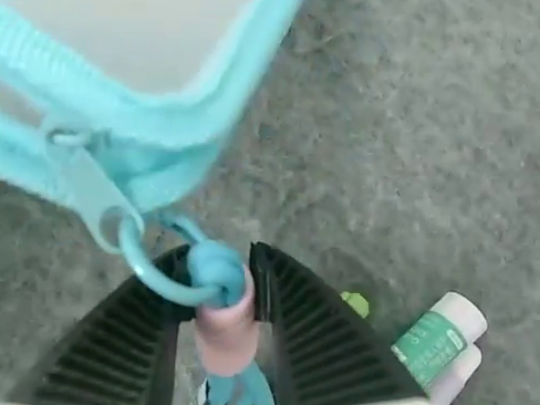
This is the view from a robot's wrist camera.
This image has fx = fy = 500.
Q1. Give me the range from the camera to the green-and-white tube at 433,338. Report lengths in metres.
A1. 0.195 metres

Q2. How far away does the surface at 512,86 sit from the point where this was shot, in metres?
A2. 0.241 metres

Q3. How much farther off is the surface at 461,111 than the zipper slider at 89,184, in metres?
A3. 0.131 metres

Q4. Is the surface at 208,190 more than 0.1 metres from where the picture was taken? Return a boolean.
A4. true

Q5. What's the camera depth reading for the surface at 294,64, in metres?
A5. 0.228 metres

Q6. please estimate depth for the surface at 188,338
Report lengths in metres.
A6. 0.196 metres

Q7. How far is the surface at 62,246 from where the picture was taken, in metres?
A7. 0.198 metres

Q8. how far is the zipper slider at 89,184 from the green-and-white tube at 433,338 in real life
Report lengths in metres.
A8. 0.146 metres

